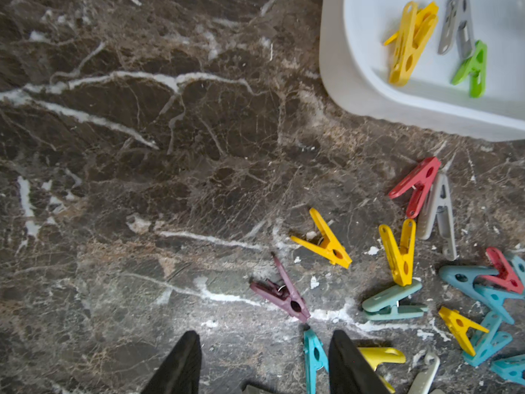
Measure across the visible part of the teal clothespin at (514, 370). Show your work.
True size ≈ 3.0 cm
Edge pixels: (511, 381), (519, 355)
Size in the image = sqrt((519 - 511)^2 + (381 - 355)^2) = 27 px
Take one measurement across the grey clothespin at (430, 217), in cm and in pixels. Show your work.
True size ≈ 3.2 cm
Edge pixels: (418, 219), (452, 215)
Size in the image = sqrt((452 - 418)^2 + (219 - 215)^2) = 34 px
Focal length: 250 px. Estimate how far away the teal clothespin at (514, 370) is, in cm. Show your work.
Depth = focal length * true size / size in the image = 250 * 3.0 / 27 = 27.8 cm
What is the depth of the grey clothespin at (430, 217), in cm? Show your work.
Depth = focal length * true size / size in the image = 250 * 3.2 / 34 = 23.5 cm
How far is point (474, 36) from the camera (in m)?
0.241
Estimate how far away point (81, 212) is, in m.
0.178
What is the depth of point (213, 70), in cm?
19.3
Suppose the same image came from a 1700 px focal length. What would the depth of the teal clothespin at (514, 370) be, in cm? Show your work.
Depth = focal length * true size / size in the image = 1700 * 3.0 / 27 = 188.9 cm
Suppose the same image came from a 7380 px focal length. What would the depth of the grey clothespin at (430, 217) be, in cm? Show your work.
Depth = focal length * true size / size in the image = 7380 * 3.2 / 34 = 694.6 cm
